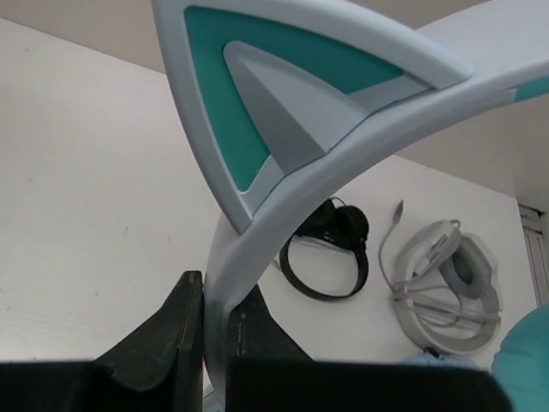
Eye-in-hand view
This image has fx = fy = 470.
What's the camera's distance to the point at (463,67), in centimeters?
It's roughly 7.8 centimeters from the lens.
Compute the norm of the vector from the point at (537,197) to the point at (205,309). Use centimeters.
~111.9 centimeters
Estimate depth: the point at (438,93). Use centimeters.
Roughly 8.0 centimeters.
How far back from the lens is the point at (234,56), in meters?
That's 0.081 meters.
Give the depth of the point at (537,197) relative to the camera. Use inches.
It's roughly 41.8 inches from the lens.
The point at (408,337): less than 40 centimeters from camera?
No.
